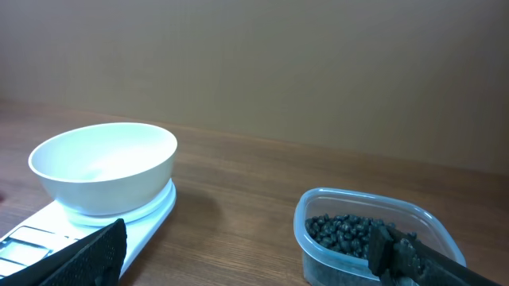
Fingertips: closer than 200 mm to the white scale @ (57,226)? Yes or no? Answer: No
Left/right offset of the white bowl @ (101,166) with respect to the end effector? Answer: 229 mm left
Along the gripper's pointing direction, how far is the fingertip plane from the white bowl? Answer: 264 mm
